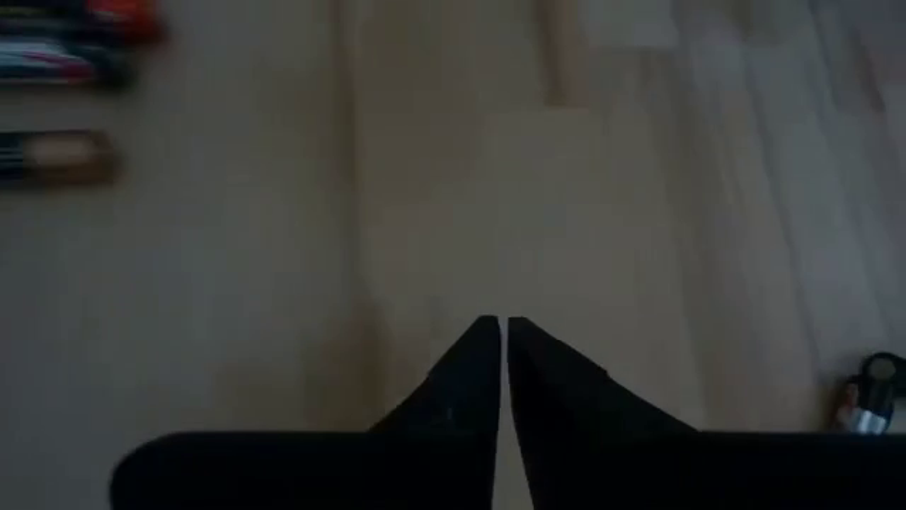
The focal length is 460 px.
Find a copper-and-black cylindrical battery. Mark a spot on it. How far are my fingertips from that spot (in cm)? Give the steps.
Where the fingertips would meet: pixel (502, 335), depth ≈ 10.9 cm
Copper-and-black cylindrical battery: pixel (54, 157), depth ≈ 12.6 cm
Ahead = object depth - fingertip depth = 12.6 - 10.9 = 1.7 cm
Right of the fingertips ≈ -12.3 cm
Down from the fingertips ≈ -4.6 cm
Distance = √(ahead² + right² + down²) = √(1.7² + (-12.3)² + (-4.6)²) = 13.2 cm
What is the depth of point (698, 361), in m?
0.161
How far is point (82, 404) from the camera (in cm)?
12.5
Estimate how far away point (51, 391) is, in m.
0.125
